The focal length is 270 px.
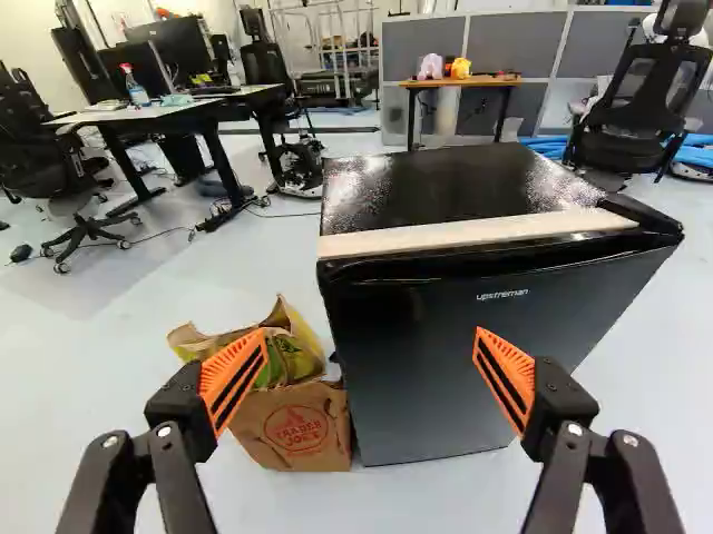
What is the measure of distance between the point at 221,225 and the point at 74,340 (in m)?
1.076

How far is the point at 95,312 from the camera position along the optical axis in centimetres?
136.4

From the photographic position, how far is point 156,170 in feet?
10.170

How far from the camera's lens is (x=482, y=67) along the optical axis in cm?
248.4

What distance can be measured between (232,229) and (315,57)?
6.406 metres

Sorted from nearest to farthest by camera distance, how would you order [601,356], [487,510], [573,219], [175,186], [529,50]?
[573,219] < [487,510] < [601,356] < [529,50] < [175,186]

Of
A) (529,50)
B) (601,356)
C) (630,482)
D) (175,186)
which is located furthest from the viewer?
(175,186)

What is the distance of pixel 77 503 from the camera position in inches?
3.10

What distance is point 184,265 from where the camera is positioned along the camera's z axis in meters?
1.630

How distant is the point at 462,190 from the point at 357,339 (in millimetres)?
289

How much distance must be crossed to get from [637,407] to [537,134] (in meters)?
2.862

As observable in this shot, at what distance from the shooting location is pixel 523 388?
123 millimetres

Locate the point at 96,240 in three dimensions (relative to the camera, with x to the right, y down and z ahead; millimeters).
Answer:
(-2014, -279, 1928)

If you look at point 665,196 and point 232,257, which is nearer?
point 232,257

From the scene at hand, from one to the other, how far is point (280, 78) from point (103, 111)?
121.2 centimetres

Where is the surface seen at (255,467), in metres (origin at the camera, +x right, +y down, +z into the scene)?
(-0.345, 0.583, 0.810)

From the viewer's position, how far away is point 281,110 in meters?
2.199

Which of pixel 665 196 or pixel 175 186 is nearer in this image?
pixel 665 196

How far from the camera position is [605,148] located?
1492 millimetres

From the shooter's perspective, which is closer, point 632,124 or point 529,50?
point 632,124

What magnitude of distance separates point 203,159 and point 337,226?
3.654 meters

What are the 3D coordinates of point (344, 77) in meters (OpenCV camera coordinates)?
(-0.399, -3.471, 4.549)

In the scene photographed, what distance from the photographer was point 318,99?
16.149 feet
